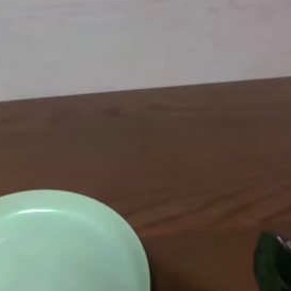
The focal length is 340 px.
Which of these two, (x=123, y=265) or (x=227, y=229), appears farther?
(x=227, y=229)

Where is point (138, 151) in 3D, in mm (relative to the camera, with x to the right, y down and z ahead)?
(-11, 8, 458)

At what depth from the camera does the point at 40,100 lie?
578 mm

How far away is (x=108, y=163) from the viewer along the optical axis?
432 millimetres

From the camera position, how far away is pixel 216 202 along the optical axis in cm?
38.4

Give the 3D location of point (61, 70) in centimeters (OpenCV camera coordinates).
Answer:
(-13.7, -12.4, 54.9)

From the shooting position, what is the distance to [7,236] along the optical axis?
0.30 meters

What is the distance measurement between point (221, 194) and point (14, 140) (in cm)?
28.1

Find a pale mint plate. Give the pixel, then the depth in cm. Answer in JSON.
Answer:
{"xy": [35, 261], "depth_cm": 28.9}

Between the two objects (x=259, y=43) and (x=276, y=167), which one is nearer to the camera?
(x=276, y=167)

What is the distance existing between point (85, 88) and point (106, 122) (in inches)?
3.72

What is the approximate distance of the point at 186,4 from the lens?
54.6cm

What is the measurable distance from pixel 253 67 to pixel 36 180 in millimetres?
438

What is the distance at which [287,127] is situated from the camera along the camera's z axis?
532 millimetres

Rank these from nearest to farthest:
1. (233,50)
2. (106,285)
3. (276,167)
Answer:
1. (106,285)
2. (276,167)
3. (233,50)

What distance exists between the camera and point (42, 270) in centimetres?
28.4

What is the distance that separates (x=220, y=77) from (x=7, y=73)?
36.8 centimetres

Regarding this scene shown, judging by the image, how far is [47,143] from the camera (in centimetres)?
46.2
